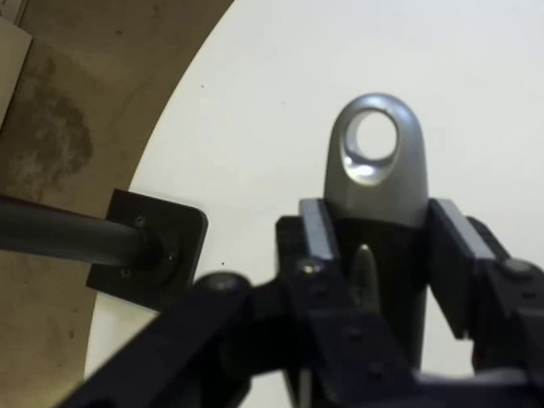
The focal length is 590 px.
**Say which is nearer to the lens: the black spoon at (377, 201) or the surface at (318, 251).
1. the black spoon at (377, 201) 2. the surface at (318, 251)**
2. the surface at (318, 251)

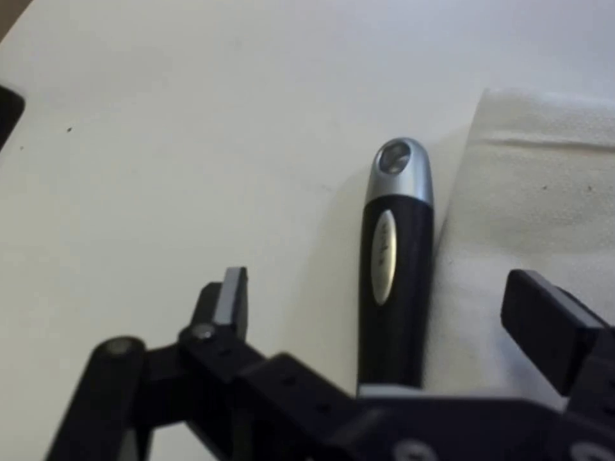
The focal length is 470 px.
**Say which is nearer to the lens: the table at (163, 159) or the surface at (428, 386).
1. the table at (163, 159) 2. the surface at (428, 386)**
2. the surface at (428, 386)

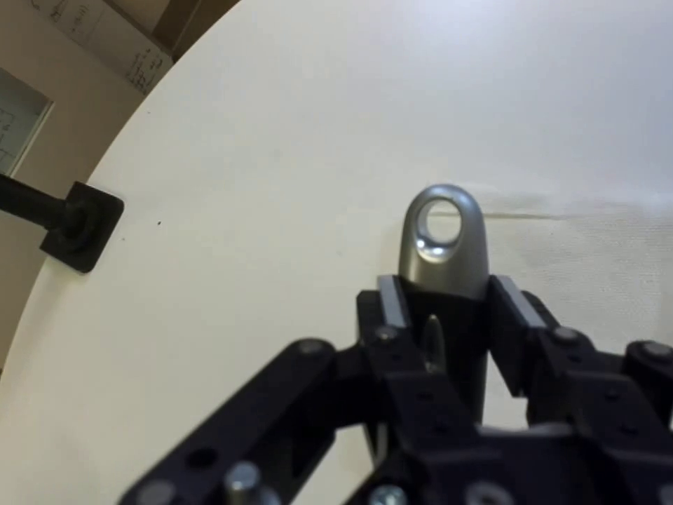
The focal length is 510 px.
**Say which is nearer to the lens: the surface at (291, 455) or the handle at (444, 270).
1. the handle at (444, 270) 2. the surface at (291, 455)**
2. the surface at (291, 455)

